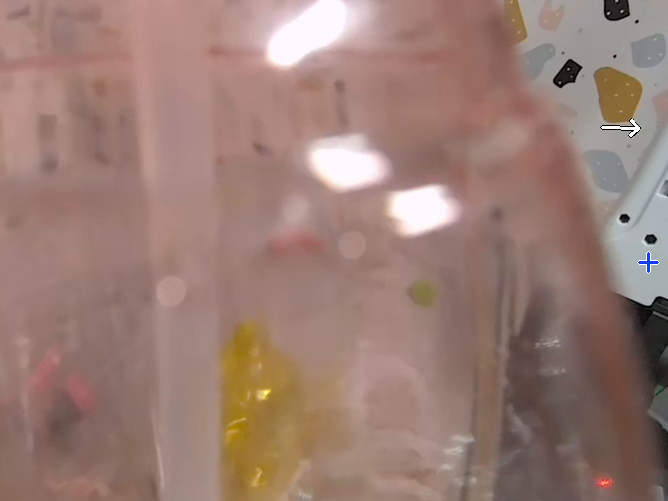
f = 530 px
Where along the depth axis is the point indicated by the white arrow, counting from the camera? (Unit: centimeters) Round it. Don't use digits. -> Sixty-seven centimetres
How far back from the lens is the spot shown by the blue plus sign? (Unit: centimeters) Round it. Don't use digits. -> Thirty-nine centimetres
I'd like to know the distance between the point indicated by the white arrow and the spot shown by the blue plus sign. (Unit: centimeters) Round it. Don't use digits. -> Thirty-four centimetres
